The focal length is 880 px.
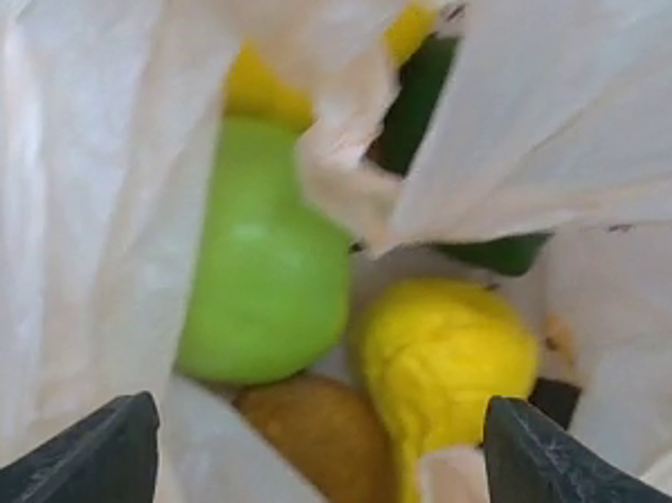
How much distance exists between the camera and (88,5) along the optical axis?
0.19 metres

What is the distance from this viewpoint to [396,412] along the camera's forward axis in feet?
0.93

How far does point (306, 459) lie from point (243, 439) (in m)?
0.02

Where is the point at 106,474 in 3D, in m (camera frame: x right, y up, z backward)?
(-0.032, -0.032, -0.123)

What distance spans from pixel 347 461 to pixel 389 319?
49 mm

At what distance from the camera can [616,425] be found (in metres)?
0.29

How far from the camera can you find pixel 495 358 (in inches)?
11.17

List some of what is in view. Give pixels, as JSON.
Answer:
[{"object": "dark green fruit", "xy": [416, 104]}]

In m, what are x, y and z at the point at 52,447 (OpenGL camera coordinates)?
(-0.038, -0.026, -0.117)

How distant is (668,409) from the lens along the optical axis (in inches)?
10.96

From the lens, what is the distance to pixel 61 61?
192 mm

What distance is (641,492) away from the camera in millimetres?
97

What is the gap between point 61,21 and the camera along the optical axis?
0.627 ft

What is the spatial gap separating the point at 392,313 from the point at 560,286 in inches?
3.06

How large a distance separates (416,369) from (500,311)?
0.04m
